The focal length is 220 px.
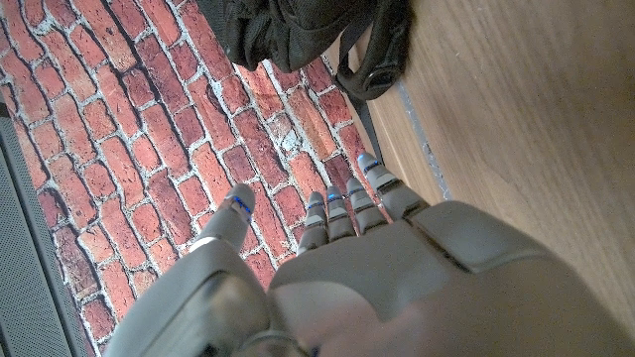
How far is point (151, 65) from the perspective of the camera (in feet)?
1.86

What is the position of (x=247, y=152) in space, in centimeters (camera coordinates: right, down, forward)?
(-16.4, -7.4, 55.5)

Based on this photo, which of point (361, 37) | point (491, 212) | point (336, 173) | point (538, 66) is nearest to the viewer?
point (538, 66)

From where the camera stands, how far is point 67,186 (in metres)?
0.57

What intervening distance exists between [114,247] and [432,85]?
0.75 meters

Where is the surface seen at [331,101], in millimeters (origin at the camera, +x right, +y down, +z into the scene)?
(48, -188, 545)

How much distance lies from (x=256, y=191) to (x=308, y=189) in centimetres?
13.0

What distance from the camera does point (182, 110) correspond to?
0.57 meters

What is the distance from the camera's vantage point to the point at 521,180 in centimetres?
15.5

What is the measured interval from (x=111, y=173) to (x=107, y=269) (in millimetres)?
226

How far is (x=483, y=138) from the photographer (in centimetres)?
17.3

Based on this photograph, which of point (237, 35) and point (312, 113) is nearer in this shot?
point (237, 35)

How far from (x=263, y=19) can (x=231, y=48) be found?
0.07m

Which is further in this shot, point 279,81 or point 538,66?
point 279,81

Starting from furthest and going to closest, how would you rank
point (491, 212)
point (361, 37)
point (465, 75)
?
point (361, 37) → point (491, 212) → point (465, 75)

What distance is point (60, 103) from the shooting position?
22.86 inches

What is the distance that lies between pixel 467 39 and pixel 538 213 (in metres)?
0.12

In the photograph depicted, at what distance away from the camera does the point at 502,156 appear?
6.41 inches

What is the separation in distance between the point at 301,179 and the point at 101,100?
1.828ft

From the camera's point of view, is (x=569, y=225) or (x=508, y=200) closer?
(x=569, y=225)

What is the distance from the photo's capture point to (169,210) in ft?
1.85

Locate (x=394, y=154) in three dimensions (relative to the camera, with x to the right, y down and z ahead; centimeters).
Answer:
(13.4, -4.5, 36.2)

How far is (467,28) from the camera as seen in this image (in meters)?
0.15
